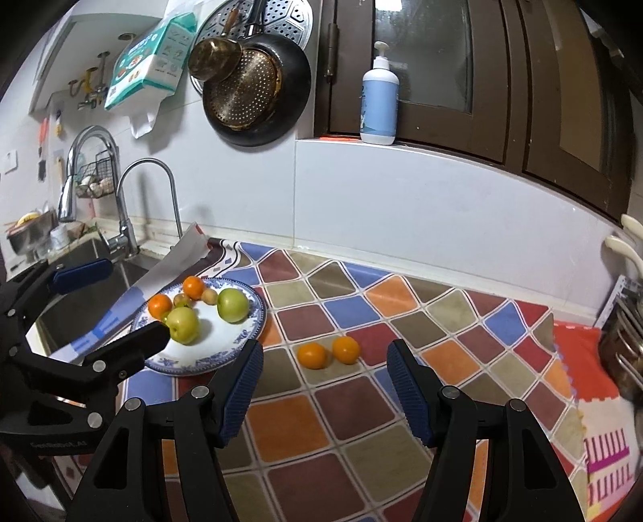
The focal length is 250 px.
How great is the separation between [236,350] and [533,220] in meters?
0.494

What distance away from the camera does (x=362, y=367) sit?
0.945 ft

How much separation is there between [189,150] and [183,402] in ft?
1.851

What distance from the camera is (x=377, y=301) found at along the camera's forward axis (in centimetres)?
40.7

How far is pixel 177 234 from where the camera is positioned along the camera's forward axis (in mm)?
562

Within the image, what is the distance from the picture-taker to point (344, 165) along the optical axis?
0.374 meters

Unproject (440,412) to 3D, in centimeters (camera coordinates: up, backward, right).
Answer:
(-4.6, -6.7, 3.9)

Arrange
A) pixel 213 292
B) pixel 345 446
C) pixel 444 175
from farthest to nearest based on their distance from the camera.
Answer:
pixel 213 292, pixel 444 175, pixel 345 446

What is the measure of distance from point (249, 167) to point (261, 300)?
0.835ft

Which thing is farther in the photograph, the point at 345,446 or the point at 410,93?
the point at 410,93

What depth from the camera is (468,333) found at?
340mm

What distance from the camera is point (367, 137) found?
0.350 metres

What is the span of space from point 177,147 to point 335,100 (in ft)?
1.237

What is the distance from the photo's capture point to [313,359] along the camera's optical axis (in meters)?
0.273

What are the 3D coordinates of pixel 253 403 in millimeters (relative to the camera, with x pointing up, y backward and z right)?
(-137, -234, -77)

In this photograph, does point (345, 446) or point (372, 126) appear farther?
point (372, 126)

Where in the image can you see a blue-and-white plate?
[249,333]

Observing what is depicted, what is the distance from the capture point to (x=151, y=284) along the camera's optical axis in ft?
1.295
